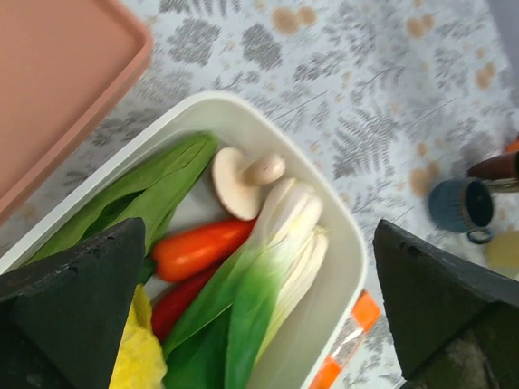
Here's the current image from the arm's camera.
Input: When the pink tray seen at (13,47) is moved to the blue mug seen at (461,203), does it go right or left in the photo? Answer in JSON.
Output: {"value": "right"}
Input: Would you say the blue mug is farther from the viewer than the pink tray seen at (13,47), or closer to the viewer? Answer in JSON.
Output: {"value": "farther"}
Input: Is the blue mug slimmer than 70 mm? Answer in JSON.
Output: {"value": false}
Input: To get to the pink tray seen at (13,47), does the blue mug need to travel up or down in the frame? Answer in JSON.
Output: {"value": "up"}
